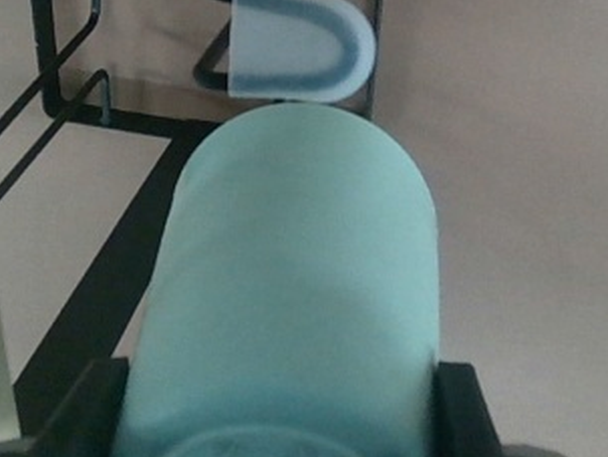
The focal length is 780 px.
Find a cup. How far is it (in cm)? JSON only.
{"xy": [274, 449], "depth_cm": 12.1}
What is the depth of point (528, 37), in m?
0.28
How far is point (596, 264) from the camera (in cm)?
32.8
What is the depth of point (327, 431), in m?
0.12
